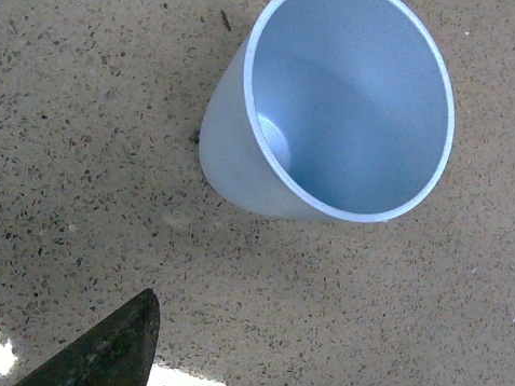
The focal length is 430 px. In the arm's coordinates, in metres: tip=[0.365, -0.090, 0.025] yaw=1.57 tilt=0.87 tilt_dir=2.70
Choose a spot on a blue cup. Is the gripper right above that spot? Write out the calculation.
Blue cup: at (353, 105)
Where the gripper would land: (195, 318)
Error right in the picture ≈ 0.044 m
Error up in the picture ≈ 0.093 m
Picture right, in the arm's axes = (cos(yaw), sin(yaw)) = (cos(1.57), sin(1.57)) = (0.001, 1.000)
Picture up, in the arm's axes = (-sin(yaw), cos(yaw)) = (-1.000, 0.001)
Move = error right · picture right + error up · picture up = 0.044 · (0.001, 1.000) + 0.093 · (-1.000, 0.001) = (-0.093, 0.044) m
Target = tip + move = (0.365, -0.090) + (-0.093, 0.044) = (0.272, -0.046) m
Distance to move = √((-0.093)² + 0.044²) = 0.103 m
Lined up (within 0.02 m)? 0.103 ≥ 0.02, so no
